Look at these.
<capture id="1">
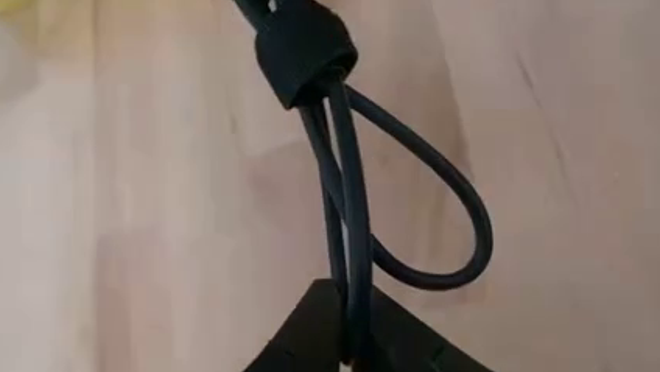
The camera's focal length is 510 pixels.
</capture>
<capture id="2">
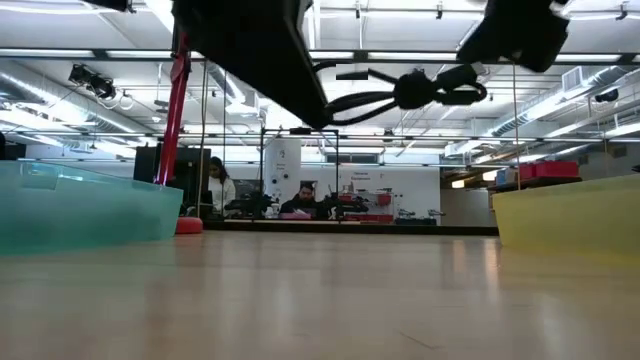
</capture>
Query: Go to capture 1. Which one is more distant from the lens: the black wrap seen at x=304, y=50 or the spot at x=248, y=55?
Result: the spot at x=248, y=55
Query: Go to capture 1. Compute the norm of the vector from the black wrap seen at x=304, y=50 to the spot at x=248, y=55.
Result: 15.3 centimetres
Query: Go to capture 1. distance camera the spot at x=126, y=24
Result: 28.3 centimetres
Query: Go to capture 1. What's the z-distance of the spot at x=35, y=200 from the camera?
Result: 27.7 centimetres
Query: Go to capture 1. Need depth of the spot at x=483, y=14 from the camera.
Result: 20.5 centimetres
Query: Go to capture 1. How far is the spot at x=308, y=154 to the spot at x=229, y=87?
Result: 5.7 centimetres
